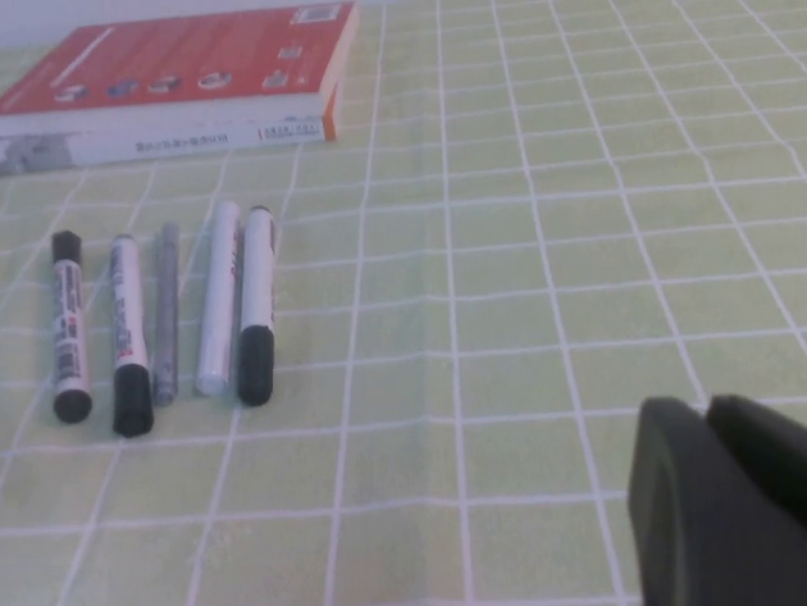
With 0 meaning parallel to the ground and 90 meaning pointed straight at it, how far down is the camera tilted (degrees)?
39
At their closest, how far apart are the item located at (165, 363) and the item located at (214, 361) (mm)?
10
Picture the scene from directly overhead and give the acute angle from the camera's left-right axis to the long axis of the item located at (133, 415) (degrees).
75
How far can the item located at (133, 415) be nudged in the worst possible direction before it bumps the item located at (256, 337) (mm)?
36
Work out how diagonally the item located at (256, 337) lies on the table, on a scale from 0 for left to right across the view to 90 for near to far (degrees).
83
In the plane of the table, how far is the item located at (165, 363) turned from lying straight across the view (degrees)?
77
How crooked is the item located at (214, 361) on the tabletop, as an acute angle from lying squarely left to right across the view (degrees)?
83
